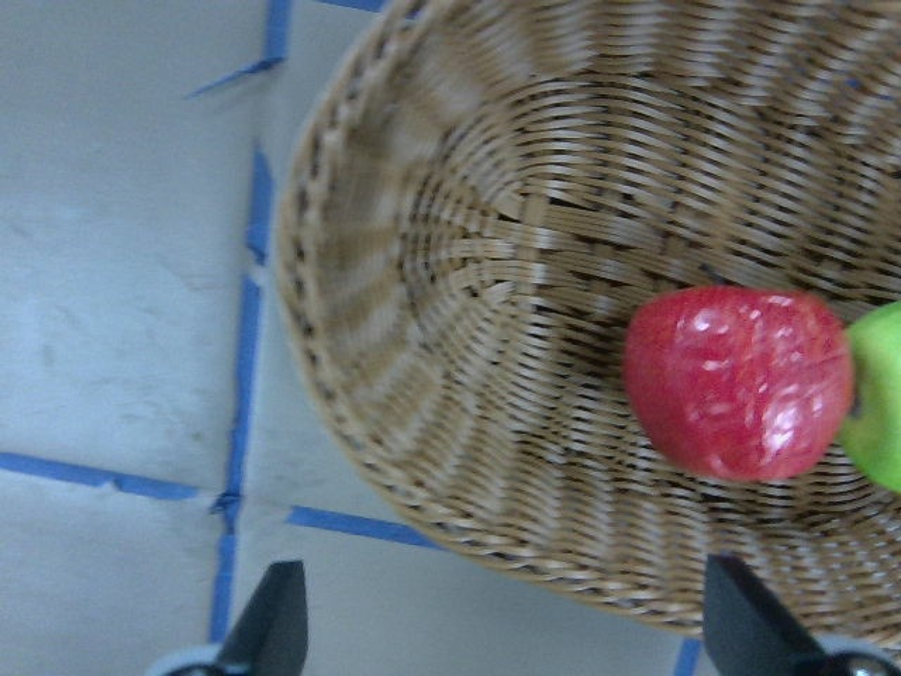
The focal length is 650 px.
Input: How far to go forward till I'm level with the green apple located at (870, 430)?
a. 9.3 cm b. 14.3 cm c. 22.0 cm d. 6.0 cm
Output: a
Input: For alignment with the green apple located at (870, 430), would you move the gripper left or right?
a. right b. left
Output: a
